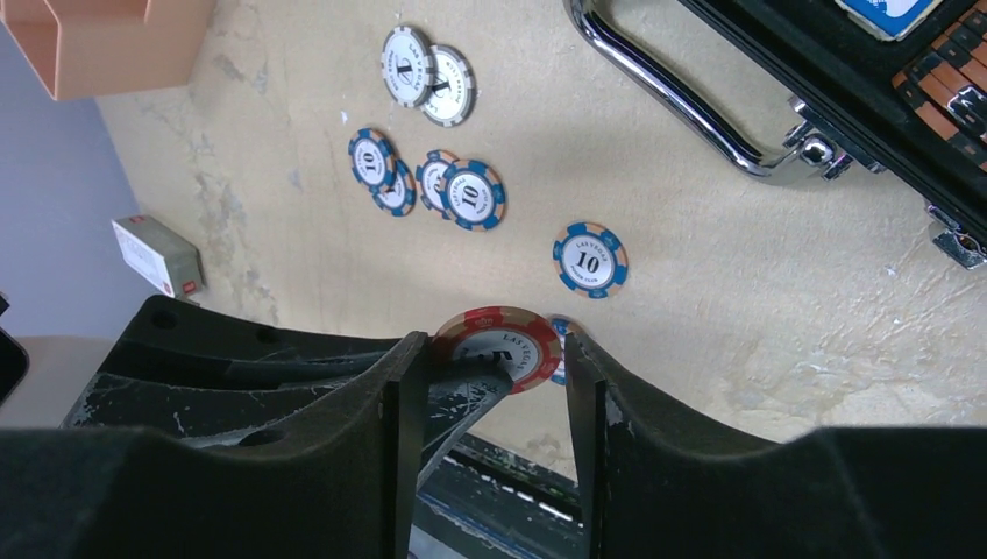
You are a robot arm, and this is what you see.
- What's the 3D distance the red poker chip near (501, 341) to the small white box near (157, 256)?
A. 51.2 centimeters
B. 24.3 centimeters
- A.
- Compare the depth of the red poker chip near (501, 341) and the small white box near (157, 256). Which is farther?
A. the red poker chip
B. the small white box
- B.
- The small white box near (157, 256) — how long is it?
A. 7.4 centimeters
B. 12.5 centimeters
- B.
